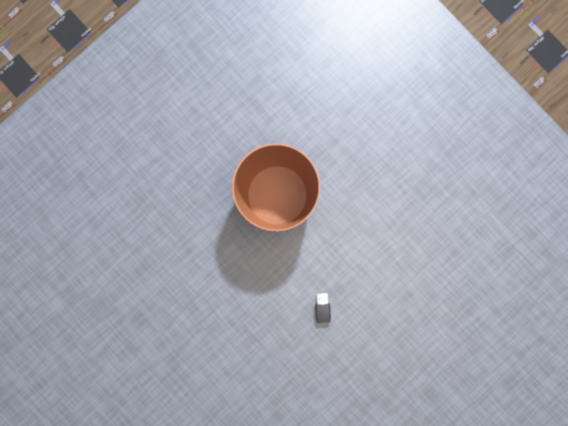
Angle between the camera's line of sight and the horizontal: 86°
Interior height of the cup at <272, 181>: 94 mm
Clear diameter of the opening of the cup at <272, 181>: 89 mm
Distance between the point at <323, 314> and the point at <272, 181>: 167 mm
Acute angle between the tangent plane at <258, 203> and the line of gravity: 90°
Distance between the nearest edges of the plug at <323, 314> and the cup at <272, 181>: 86 mm
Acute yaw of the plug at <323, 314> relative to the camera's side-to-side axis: 87°
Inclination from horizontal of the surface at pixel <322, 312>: 0°
